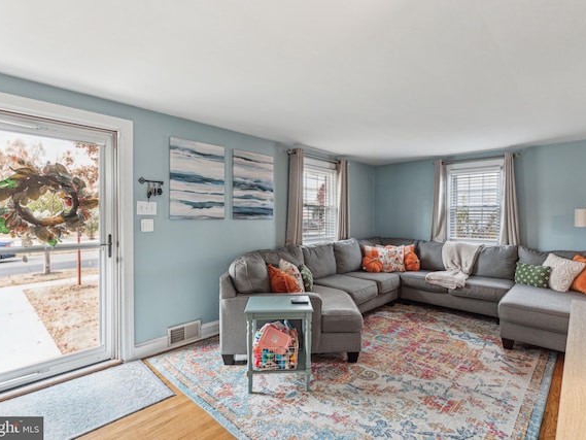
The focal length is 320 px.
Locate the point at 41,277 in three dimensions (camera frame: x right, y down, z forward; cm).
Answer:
(-199, 46, 258)

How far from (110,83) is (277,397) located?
2.59 metres

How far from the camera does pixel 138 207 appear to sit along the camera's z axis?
2.90 meters

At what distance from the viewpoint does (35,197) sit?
8.20 feet

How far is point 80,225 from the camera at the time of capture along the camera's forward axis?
2.72m

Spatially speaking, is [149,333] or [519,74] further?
[149,333]

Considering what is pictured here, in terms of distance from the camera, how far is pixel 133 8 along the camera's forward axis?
59.9 inches

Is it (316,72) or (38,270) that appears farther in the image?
(38,270)

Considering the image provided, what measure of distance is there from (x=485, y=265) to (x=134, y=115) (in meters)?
4.45

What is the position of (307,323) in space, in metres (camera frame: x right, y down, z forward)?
(0.11, 0.76, 2.35)

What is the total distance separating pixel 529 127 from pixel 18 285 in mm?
4886

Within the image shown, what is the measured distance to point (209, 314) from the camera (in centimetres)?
341

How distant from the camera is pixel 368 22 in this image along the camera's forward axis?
5.17 feet

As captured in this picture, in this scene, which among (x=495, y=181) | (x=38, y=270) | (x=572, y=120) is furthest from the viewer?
(x=495, y=181)

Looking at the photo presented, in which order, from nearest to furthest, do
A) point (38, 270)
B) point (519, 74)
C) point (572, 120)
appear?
point (519, 74), point (38, 270), point (572, 120)

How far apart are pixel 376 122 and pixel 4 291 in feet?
11.3

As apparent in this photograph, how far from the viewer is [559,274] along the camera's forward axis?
11.1 feet

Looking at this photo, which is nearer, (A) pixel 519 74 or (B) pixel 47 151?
(A) pixel 519 74

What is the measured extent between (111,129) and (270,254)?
1.95 metres

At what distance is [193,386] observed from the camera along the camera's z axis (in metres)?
2.43

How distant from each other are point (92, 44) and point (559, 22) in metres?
2.48

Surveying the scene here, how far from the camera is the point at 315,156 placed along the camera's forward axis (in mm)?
4649

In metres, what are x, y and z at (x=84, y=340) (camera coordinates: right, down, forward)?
(-1.80, 1.04, 2.80)
